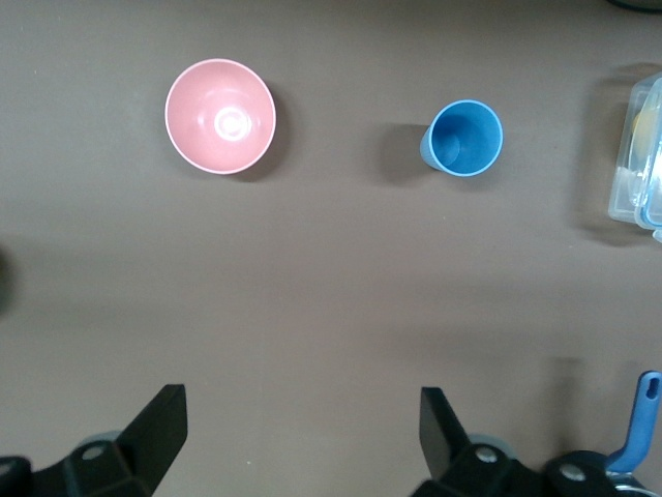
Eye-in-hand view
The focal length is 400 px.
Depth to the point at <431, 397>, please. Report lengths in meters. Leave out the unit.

0.14

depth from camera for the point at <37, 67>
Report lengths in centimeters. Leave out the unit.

53

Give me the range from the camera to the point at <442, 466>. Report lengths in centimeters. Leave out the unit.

12

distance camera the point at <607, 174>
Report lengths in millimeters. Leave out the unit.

556

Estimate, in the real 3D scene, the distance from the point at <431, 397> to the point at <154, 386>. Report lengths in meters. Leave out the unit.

0.57

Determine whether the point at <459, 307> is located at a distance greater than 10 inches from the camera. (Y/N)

Y

